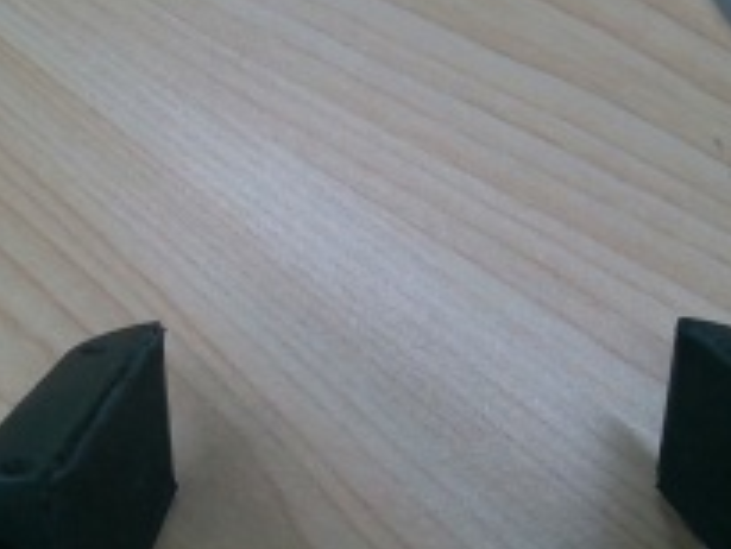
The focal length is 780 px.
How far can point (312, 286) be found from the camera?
122mm

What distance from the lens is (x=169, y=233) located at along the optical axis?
0.126 metres

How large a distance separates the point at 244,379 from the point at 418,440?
0.088 feet

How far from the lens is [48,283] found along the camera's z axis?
121mm

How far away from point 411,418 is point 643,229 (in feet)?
0.170

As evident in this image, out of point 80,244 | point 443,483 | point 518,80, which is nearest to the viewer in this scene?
point 443,483

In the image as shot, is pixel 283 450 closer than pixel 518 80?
Yes

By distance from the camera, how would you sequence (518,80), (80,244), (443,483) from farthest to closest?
(518,80) > (80,244) > (443,483)

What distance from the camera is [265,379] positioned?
11.3 centimetres

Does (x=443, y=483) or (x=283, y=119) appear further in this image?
(x=283, y=119)

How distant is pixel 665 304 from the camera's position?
0.121 meters

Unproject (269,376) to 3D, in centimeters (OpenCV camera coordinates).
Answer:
(-1.4, 1.5, 11.3)

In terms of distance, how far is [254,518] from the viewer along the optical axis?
0.332 feet

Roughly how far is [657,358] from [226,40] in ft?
0.321

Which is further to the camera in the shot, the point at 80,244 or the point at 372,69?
the point at 372,69

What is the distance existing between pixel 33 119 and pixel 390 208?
0.218 ft

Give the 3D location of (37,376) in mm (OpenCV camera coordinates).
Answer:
(-48, 15, 112)

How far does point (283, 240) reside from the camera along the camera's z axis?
0.414ft

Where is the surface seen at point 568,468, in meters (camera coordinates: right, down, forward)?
(0.028, 0.027, 0.106)

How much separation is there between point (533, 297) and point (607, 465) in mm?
28

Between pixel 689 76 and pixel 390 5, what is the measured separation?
2.33 inches

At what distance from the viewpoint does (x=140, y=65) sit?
0.147m

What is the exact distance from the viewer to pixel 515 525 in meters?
0.102
